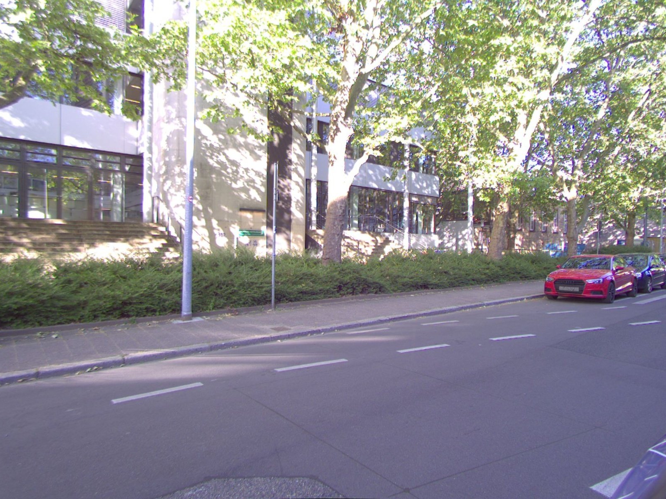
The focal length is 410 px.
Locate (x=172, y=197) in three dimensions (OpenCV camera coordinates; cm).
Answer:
(-644, -199, 1643)

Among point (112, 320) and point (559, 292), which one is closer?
point (112, 320)

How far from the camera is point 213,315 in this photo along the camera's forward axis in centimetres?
836

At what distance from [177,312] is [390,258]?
786cm

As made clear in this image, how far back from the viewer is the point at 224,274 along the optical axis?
950 cm

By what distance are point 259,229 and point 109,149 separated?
778cm

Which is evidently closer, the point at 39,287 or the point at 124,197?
the point at 39,287

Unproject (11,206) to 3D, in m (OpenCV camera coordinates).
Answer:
(-13.10, -1.68, 16.70)

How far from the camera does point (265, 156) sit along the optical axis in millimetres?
18421

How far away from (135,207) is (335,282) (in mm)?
15241

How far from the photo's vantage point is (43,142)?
17.3 m

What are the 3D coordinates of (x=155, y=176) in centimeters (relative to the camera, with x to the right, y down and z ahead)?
(-736, -295, 1709)

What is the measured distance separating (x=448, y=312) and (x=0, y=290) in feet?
29.2

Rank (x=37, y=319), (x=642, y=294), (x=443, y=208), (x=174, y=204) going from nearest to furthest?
(x=37, y=319) → (x=642, y=294) → (x=174, y=204) → (x=443, y=208)

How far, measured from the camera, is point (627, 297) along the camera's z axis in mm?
13053

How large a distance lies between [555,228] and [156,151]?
54.0 m

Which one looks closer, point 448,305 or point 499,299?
point 448,305

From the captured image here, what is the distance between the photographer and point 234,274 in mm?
9660

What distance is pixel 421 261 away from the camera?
15071 mm

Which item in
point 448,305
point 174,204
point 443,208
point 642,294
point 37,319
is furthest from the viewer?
point 443,208

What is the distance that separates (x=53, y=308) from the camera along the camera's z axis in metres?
6.86

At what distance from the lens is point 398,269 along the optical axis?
13.2 m

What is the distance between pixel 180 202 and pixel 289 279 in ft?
27.5
